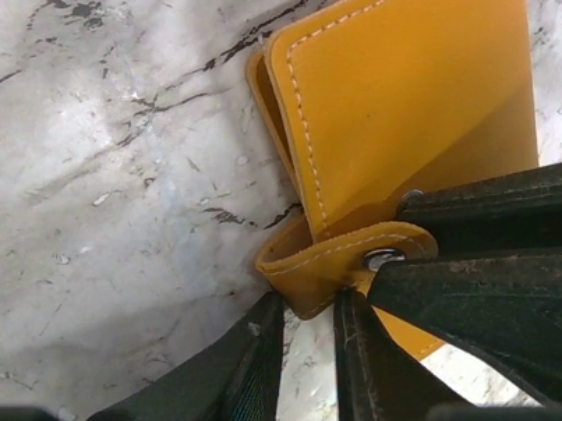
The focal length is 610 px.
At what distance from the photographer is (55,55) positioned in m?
0.104

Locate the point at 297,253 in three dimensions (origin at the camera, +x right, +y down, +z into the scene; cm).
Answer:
(0.4, 1.0, 14.7)

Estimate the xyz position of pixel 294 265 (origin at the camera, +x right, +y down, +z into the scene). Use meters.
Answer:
(0.003, 0.012, 0.133)

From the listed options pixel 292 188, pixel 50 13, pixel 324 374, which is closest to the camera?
pixel 50 13

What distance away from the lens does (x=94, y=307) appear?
0.405 feet

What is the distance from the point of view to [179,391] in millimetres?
86

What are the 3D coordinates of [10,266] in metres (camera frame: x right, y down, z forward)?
(-0.048, 0.010, 0.112)

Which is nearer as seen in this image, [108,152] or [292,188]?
[108,152]

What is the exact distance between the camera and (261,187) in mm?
138

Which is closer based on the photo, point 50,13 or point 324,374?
point 50,13

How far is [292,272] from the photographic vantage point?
0.135 meters

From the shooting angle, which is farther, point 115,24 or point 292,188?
point 292,188

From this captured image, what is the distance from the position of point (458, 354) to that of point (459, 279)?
11.3cm

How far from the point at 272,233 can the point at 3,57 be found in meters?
0.068

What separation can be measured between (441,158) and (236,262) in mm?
54

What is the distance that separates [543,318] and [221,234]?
0.228 feet

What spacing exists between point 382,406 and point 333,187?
0.060 m

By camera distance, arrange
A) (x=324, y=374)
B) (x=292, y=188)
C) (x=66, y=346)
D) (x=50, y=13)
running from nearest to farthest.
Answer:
(x=50, y=13) < (x=66, y=346) < (x=292, y=188) < (x=324, y=374)

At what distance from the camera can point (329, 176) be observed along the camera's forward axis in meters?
0.126

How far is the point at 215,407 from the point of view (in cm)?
7.8

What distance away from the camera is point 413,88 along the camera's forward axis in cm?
12.9

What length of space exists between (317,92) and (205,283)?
50 millimetres

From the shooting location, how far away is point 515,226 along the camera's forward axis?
0.119 m
